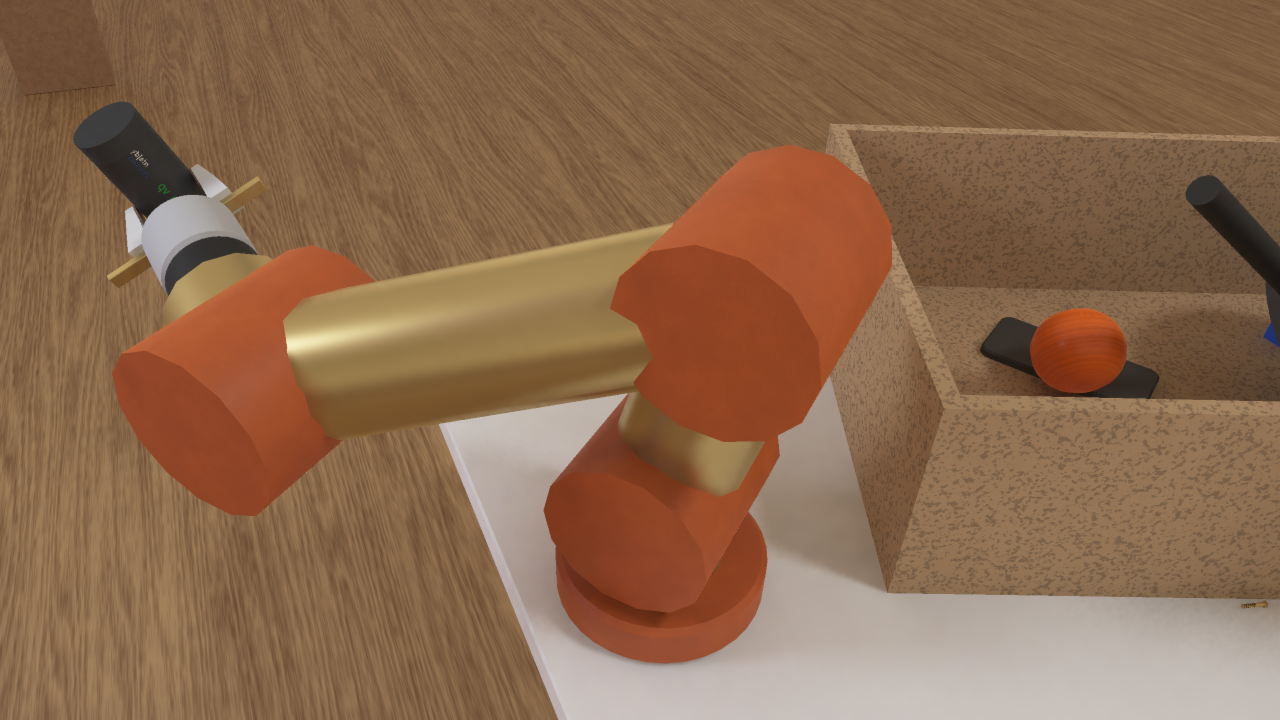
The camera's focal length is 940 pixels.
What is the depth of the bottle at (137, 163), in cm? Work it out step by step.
Physical size ≈ 4.4 cm
Endpoints: (114, 184), (164, 141)
Size in pixels = sqrt((164 - 114)^2 + (184 - 141)^2) = 66 px
Depth = focal length * physical size / size in pixels = 940 * 4.4 / 66 = 62.7 cm
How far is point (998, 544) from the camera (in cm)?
62.1
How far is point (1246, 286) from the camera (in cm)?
96.1
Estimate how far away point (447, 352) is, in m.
0.475
